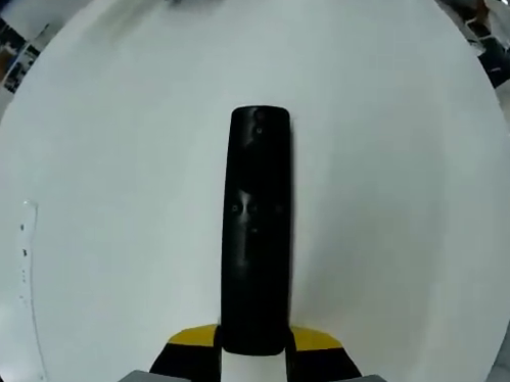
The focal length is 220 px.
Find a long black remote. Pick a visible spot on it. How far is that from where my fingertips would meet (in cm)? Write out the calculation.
Where the fingertips would meet: pixel (253, 302), depth ≈ 12.4 cm
Long black remote: pixel (257, 242), depth ≈ 11.0 cm
Forward = object depth - fingertip depth = 11.0 - 12.4 = -1.4 cm
Right of the fingertips ≈ 0.2 cm
Down from the fingertips ≈ -3.9 cm
Total distance = sqrt(forward^2 + right^2 + down^2) = sqrt((-1.4)^2 + 0.2^2 + (-3.9)^2) = 4.1 cm
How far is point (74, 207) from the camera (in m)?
0.14
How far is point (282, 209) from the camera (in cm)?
11.2
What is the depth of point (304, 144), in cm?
13.0
